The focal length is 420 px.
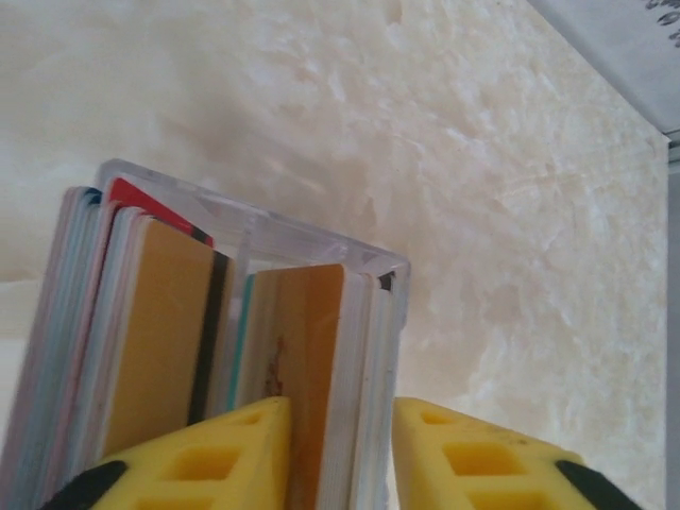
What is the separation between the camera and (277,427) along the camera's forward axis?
0.08 m

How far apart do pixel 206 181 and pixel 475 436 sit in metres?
0.13

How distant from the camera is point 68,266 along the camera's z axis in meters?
0.07

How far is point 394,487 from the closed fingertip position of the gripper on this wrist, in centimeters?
12.5

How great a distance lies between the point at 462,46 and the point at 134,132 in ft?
0.65

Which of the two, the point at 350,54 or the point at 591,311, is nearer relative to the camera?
the point at 350,54

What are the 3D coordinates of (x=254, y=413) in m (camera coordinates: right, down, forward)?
(-0.017, 0.030, 0.081)

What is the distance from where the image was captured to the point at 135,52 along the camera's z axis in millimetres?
145

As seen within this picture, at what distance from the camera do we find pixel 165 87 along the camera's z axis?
0.15 metres

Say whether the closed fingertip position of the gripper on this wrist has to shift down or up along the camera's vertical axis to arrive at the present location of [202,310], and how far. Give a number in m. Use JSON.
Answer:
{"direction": "up", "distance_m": 0.024}

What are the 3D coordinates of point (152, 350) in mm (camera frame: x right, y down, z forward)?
(-36, 17, 80)

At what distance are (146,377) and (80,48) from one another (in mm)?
119

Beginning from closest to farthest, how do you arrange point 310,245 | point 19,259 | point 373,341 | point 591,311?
point 373,341 → point 19,259 → point 310,245 → point 591,311

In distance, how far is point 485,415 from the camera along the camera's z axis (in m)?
0.24

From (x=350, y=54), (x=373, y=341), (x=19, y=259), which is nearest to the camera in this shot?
(x=373, y=341)

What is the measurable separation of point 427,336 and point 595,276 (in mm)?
188

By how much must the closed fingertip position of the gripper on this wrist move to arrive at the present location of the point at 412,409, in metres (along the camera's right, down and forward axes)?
(0.014, -0.006, -0.011)

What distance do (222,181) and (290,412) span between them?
0.10m

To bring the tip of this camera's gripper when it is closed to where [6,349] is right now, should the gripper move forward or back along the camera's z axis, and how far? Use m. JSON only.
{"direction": "forward", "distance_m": 0.026}

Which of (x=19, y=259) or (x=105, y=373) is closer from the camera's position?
(x=105, y=373)

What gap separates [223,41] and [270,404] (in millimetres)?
144

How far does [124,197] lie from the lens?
8.0cm

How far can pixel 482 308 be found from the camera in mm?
241

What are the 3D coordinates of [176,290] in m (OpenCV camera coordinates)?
(-0.034, 0.006, 0.087)

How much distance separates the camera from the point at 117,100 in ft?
0.46

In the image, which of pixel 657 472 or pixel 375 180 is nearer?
pixel 375 180

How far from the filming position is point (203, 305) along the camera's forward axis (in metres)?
0.10
